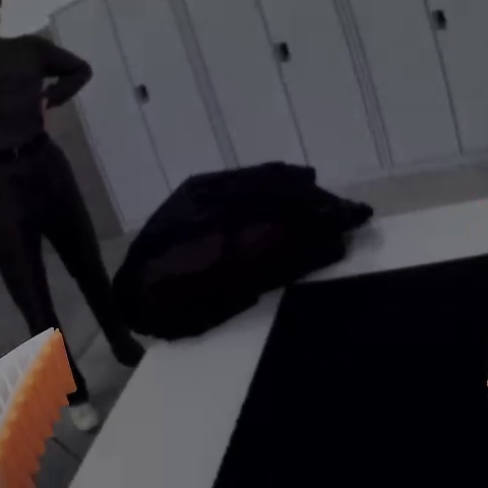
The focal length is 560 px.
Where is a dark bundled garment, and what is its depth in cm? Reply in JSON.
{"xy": [227, 244], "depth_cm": 81.9}
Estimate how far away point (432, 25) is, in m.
3.08
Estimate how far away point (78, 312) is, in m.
3.02
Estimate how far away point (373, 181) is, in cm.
358.0
